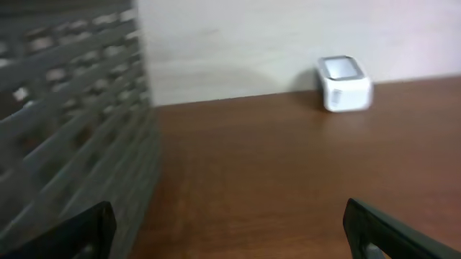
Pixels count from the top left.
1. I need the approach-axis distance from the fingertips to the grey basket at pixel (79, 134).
82 mm
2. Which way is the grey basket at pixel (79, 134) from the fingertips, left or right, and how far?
112 mm to the left
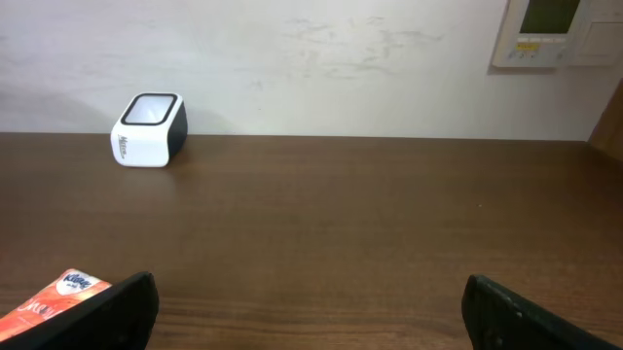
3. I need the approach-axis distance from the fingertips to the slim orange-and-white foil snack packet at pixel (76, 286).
130 mm
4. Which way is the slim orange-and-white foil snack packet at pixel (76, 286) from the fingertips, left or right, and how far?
199 mm to the left
